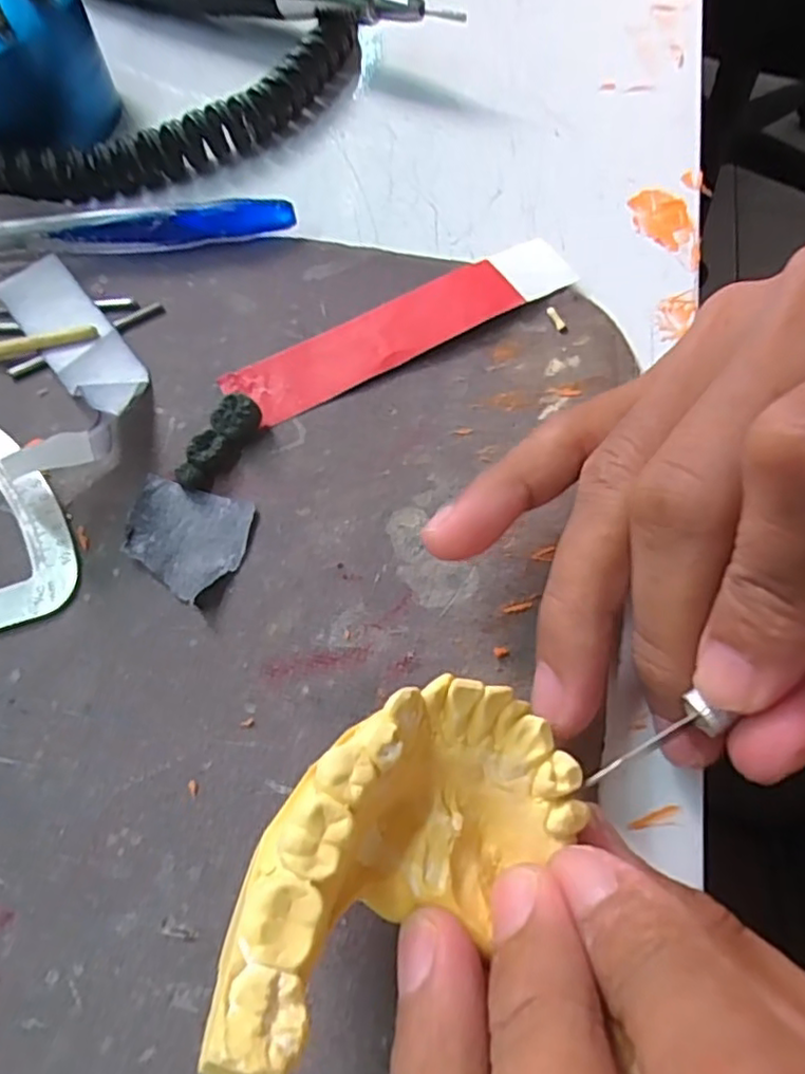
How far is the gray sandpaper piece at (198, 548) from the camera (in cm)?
15.8
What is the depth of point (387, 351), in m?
0.18
